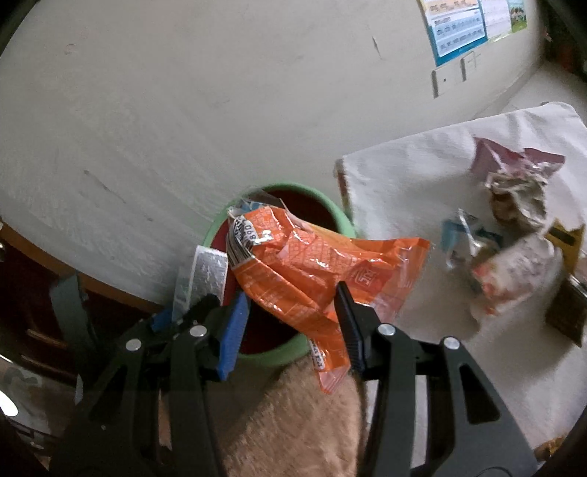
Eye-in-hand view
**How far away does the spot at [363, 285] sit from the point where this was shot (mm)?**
127 mm.

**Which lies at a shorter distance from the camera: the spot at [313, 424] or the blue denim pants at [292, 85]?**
Blue denim pants not found.

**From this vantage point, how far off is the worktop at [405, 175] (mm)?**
254 mm.

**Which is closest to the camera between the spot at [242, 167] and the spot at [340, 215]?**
The spot at [340, 215].

